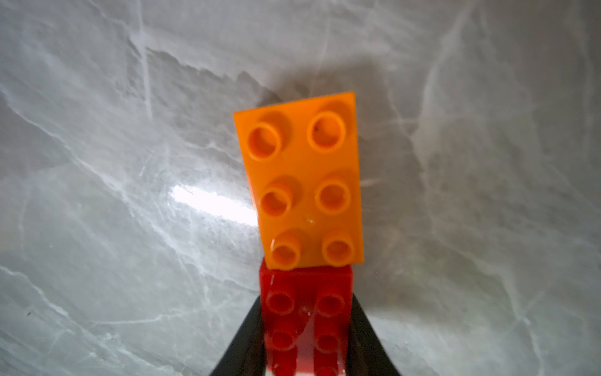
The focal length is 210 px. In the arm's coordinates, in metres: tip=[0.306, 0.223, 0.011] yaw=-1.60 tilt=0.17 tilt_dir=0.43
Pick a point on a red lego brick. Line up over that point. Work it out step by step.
Red lego brick: at (306, 313)
Where the gripper would land: (300, 307)
Error right in the image ~ 0.004 m
Error up in the image ~ 0.015 m (as if seen from straight overhead; perspective puts the point's pixel below the landing spot)
Image right, in the arm's axes = (cos(yaw), sin(yaw)) = (cos(-1.60), sin(-1.60)) = (-0.029, -1.000)
Image up, in the arm's axes = (-sin(yaw), cos(yaw)) = (1.000, -0.029)
Move = error right * image right + error up * image up = 0.004 * (-0.029, -1.000) + 0.015 * (1.000, -0.029) = (0.015, -0.004) m
Goal = tip + move = (0.306, 0.223) + (0.015, -0.004) = (0.321, 0.219) m
Distance to move = sqrt(0.015**2 + (-0.004)**2) = 0.016 m
Lined up to begin with (within 0.02 m)? 0.016 < 0.02, so yes
